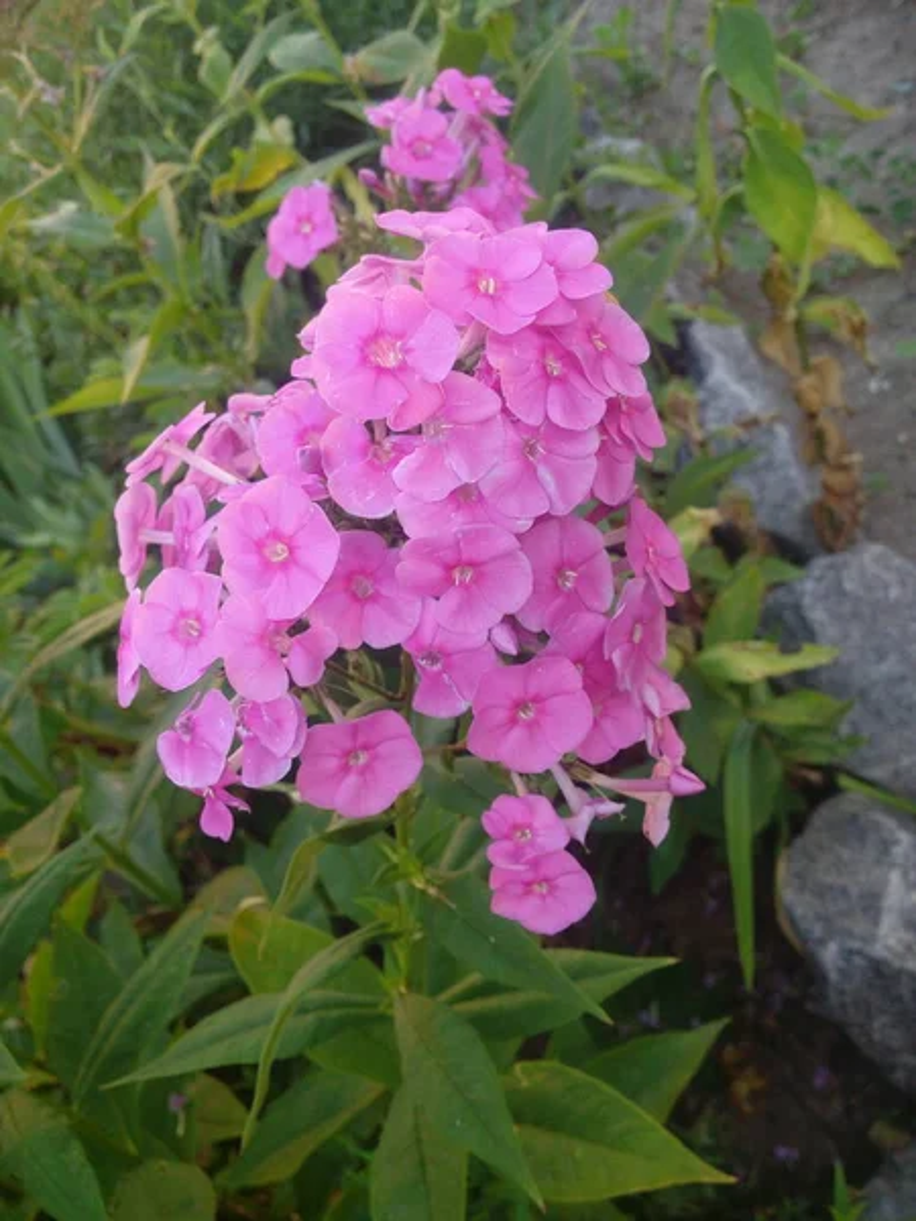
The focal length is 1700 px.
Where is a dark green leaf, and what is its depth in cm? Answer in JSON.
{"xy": [456, 1087], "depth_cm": 43.2}
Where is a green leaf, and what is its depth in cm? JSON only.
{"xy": [741, 839], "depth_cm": 54.9}
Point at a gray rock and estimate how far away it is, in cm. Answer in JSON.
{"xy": [758, 428], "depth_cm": 72.5}
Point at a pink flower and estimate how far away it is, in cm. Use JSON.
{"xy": [383, 353], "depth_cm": 35.1}
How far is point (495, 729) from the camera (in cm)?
36.4
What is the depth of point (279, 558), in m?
0.35
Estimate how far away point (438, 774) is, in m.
0.43
